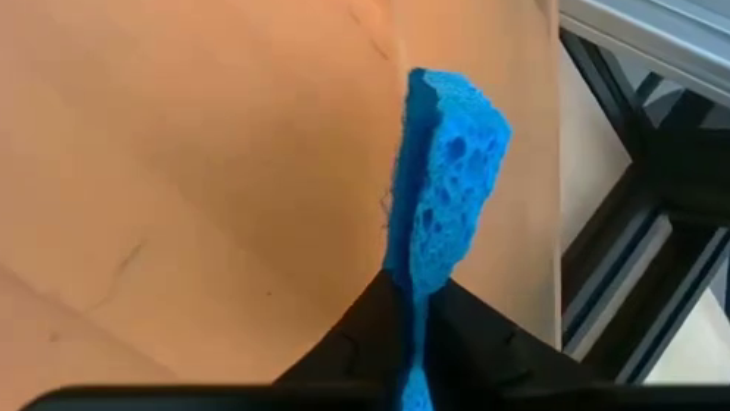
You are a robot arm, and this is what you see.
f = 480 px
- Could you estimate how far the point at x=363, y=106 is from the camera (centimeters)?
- 17.2 centimeters
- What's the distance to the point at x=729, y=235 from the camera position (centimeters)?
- 23.5 centimeters
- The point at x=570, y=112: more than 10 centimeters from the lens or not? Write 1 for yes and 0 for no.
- 1
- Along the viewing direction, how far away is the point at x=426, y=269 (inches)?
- 3.4 inches
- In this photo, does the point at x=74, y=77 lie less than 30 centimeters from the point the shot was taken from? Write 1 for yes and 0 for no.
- 1
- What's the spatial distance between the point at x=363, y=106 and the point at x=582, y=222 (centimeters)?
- 12.2 centimeters
